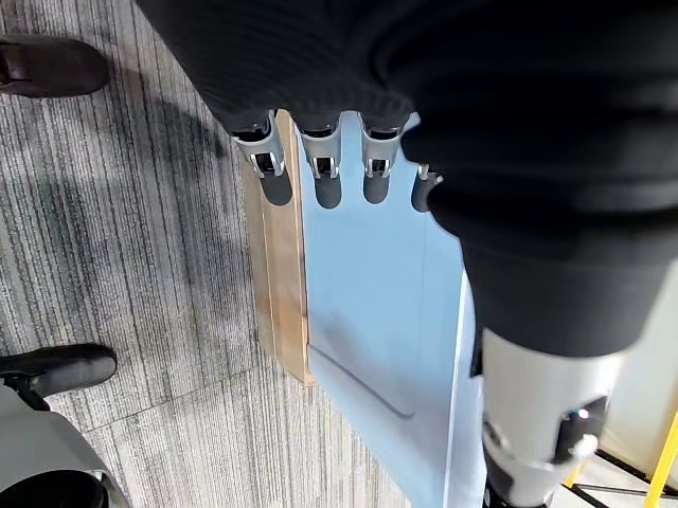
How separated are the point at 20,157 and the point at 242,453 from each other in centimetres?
68.5

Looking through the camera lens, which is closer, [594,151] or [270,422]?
[594,151]

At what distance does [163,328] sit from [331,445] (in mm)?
573

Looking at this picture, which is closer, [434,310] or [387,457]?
[434,310]

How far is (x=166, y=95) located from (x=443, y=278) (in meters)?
0.541

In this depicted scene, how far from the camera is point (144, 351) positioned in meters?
0.600

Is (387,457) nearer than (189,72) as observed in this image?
No

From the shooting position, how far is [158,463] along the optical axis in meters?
0.655

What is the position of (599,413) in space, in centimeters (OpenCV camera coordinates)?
(4.9, 2.7, 6.4)

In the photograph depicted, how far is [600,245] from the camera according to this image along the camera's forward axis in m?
0.049

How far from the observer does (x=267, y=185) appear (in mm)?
164

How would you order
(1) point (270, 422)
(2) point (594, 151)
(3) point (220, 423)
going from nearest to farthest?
(2) point (594, 151) → (3) point (220, 423) → (1) point (270, 422)

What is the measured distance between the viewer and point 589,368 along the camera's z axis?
0.061 metres

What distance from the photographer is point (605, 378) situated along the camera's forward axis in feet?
0.201

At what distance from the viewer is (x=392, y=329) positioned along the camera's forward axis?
0.348 meters

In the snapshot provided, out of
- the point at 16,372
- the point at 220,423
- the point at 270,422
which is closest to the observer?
the point at 16,372

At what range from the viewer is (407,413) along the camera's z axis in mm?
348

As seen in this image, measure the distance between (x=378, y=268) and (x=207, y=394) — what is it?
527 millimetres

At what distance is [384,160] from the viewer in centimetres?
15.9

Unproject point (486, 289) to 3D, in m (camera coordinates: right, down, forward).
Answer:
(0.028, 0.003, 0.066)

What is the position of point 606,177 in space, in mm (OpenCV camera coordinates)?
(36, -13, 46)

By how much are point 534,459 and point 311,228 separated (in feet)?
1.409

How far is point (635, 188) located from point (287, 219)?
0.497 metres
